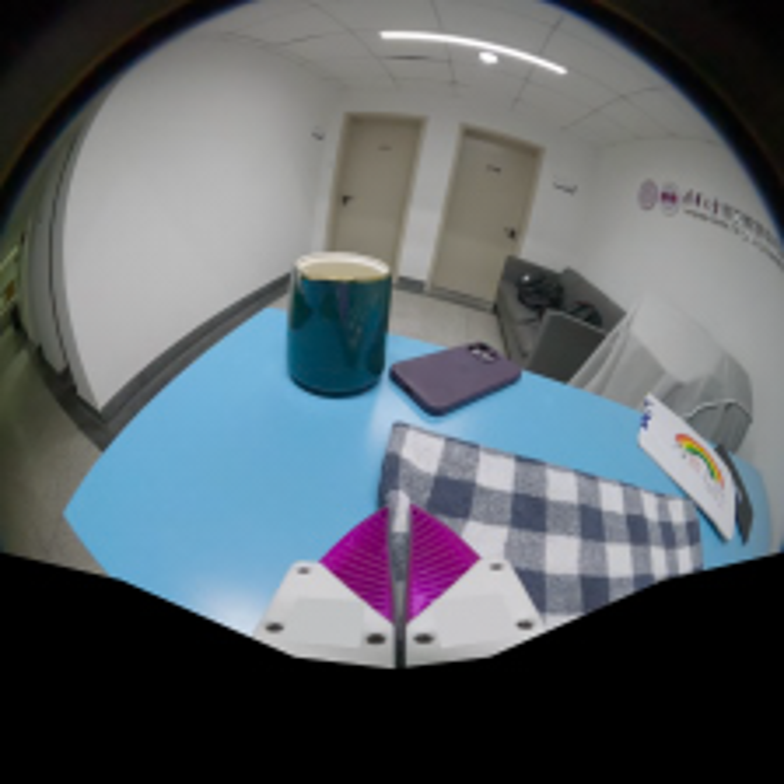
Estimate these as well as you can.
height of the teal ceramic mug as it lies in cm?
around 12.0 cm
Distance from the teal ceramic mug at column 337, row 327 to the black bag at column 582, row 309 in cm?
around 232.8 cm
